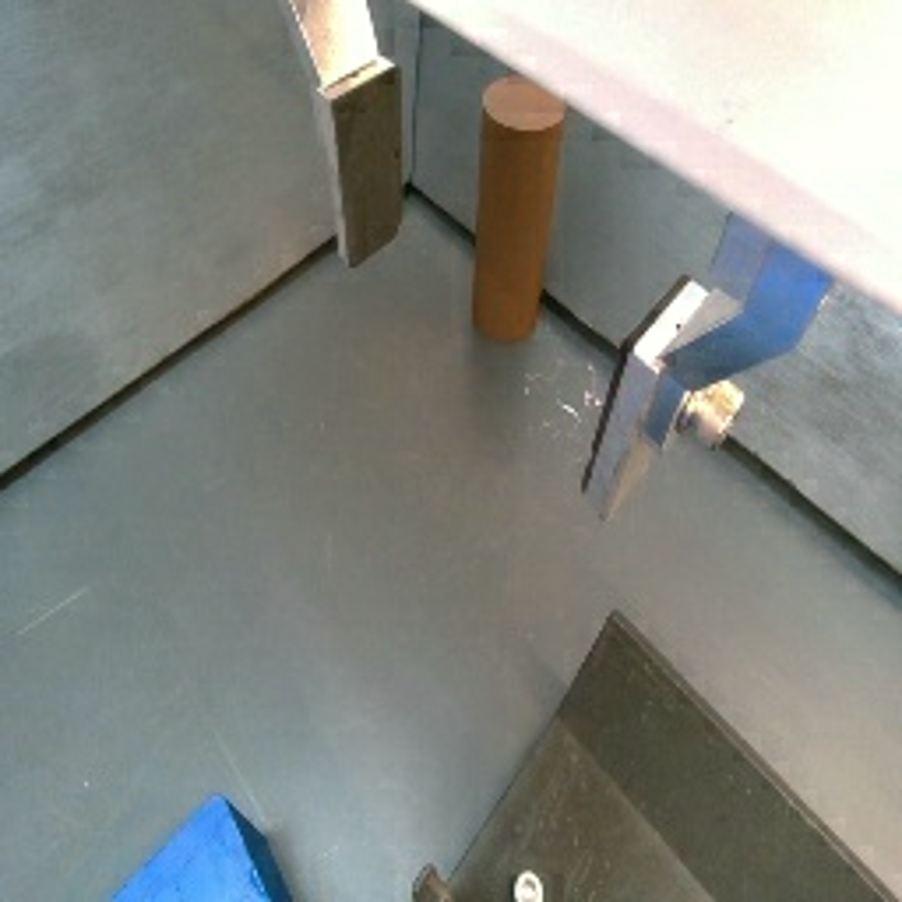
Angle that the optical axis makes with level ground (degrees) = 52 degrees
